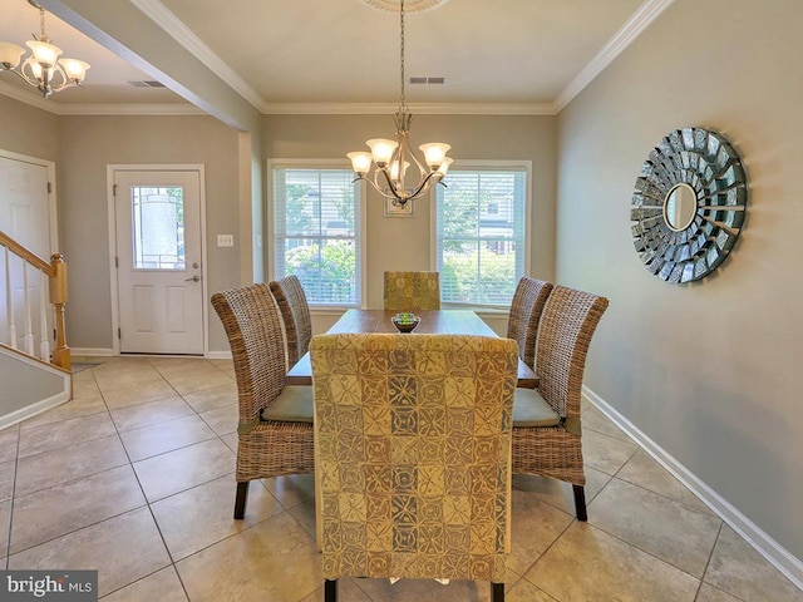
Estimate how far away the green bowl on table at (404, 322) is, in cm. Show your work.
Endpoints: (391, 321), (420, 321)
Actual size ≈ 14.8 cm
Size in pixels = 420 - 391 = 29 px
Focal length ≈ 420 px
Depth = focal length × actual size / size in pixels = 420 × 14.8 / 29 = 214.3 cm
